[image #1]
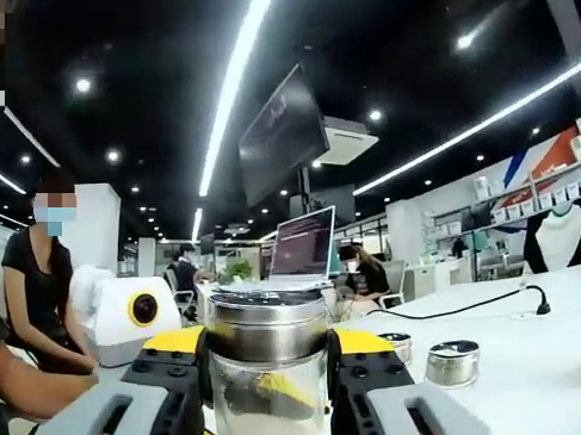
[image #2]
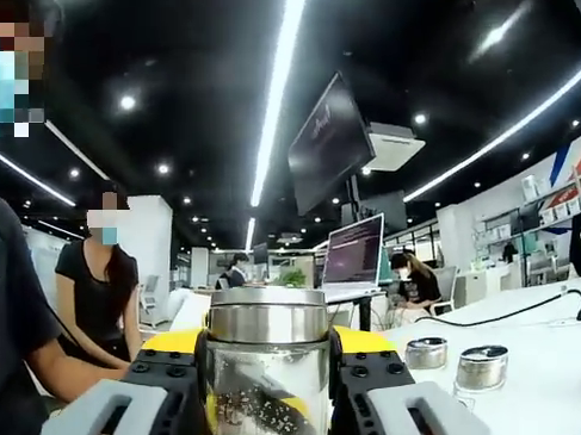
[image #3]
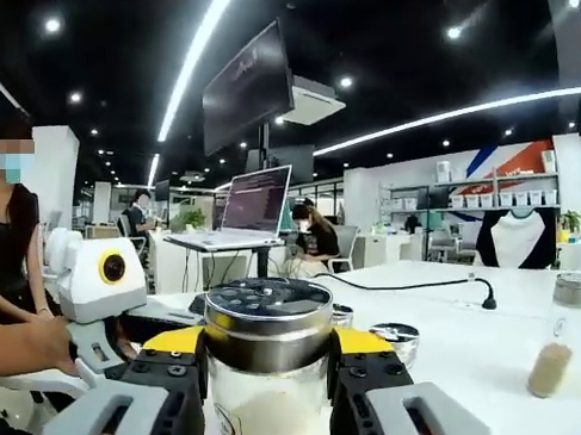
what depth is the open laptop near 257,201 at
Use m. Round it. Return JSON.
{"value_m": 0.9}
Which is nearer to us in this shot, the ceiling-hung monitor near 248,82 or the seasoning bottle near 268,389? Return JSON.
{"value": "seasoning bottle"}
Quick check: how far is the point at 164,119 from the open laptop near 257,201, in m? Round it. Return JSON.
{"value_m": 3.6}
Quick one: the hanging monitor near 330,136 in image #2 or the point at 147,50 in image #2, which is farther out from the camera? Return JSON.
{"value": "point at 147,50 in image #2"}
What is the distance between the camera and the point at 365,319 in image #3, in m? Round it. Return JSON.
{"value_m": 0.4}
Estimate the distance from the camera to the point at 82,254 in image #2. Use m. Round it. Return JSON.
{"value_m": 0.6}
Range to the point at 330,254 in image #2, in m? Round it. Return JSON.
{"value_m": 1.0}
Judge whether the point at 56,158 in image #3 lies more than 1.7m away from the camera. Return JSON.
{"value": true}
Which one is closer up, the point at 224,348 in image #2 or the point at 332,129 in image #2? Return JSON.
{"value": "point at 224,348 in image #2"}
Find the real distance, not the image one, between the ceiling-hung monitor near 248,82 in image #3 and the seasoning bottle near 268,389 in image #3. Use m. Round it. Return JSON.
{"value_m": 0.9}
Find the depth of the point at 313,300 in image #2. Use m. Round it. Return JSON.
{"value_m": 0.1}
